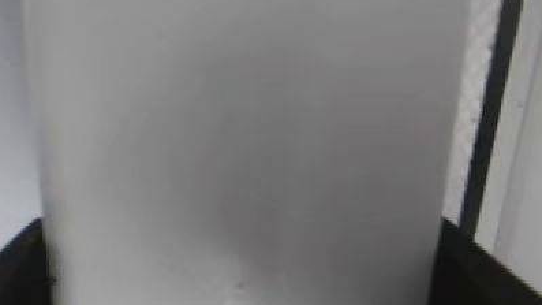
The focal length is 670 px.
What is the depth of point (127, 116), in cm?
8.9
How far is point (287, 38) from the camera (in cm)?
8.5
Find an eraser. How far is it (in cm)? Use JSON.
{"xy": [240, 89], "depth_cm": 8.8}
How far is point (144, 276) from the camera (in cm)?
9.8
